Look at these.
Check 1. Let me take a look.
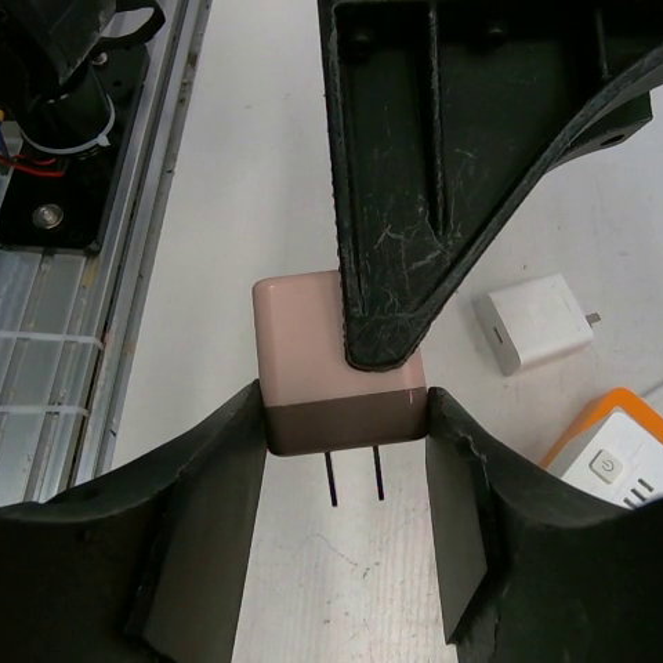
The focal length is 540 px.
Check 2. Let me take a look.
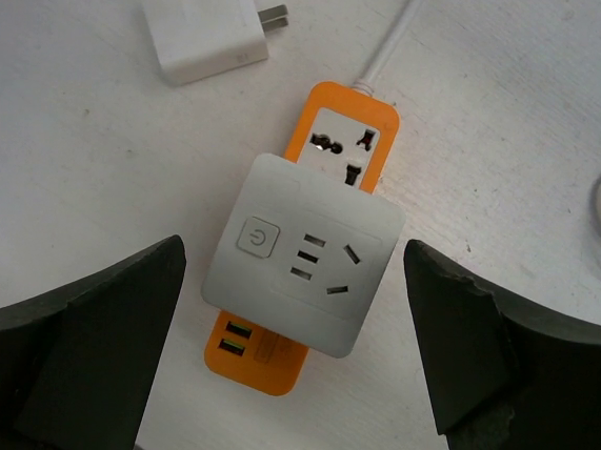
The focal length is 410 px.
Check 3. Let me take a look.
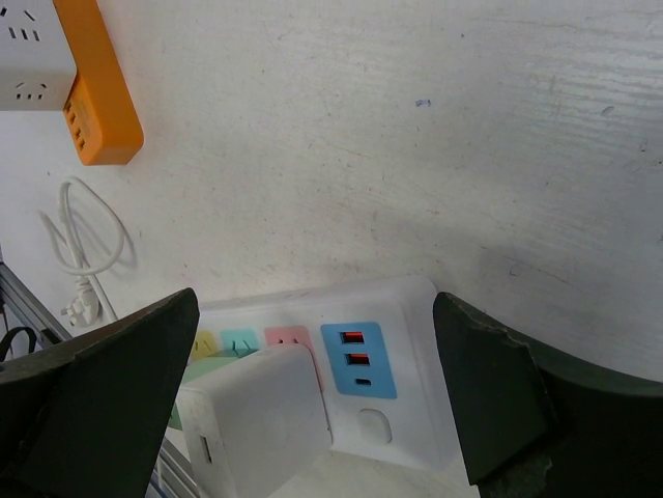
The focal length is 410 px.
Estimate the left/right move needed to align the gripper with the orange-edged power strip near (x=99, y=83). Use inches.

left by 6.5

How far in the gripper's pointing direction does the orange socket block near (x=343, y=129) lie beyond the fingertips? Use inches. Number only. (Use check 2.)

3.1

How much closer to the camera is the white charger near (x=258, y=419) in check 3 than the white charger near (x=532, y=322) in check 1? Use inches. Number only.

7.1

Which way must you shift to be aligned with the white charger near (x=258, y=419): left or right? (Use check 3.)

left

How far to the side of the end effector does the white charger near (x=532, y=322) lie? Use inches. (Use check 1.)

right by 4.3

